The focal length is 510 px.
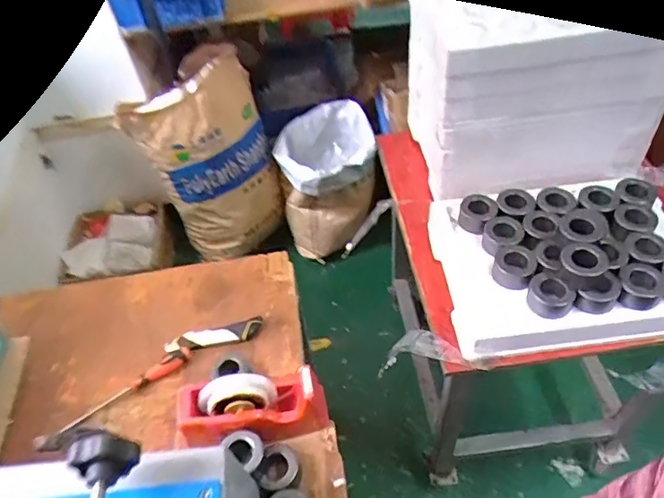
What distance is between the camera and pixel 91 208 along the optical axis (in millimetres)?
1791

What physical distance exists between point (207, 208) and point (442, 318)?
100.5 cm

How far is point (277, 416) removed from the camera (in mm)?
719

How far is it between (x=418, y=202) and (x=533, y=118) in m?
0.24

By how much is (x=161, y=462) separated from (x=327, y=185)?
1.16 metres

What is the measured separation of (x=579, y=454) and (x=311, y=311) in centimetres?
92.3

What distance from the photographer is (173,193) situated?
158.4cm

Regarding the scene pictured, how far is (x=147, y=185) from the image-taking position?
1767 millimetres

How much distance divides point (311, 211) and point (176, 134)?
18.90 inches

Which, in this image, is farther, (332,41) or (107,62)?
(332,41)

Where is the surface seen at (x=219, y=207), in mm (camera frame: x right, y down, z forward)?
(-358, -132, 1614)

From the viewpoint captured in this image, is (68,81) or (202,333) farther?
(68,81)

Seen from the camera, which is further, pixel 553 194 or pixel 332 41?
pixel 332 41

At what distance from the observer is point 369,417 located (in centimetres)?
142.8

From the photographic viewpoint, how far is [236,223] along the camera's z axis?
1.70 metres

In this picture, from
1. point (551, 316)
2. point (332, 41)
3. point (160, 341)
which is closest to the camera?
point (551, 316)

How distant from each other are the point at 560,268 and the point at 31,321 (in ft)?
2.98

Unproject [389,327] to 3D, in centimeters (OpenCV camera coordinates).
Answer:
(18.1, 24.8, 160.6)

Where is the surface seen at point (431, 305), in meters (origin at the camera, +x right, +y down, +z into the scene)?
(0.168, 0.096, 0.860)

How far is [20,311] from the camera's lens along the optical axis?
94.0 cm

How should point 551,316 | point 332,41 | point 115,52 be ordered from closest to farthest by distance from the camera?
1. point 551,316
2. point 115,52
3. point 332,41

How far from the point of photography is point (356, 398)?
146.9 centimetres

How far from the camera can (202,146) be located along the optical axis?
4.813ft
